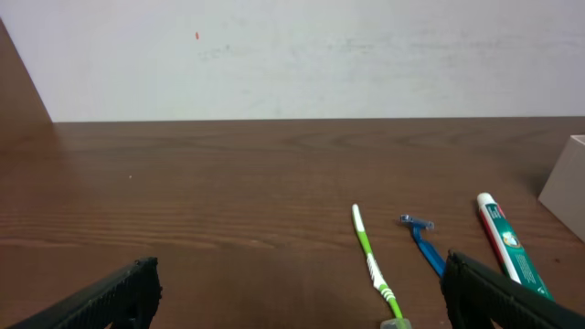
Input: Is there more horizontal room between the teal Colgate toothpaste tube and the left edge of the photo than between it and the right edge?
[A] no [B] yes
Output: [B] yes
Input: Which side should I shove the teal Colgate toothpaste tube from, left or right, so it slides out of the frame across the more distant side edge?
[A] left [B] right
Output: [B] right
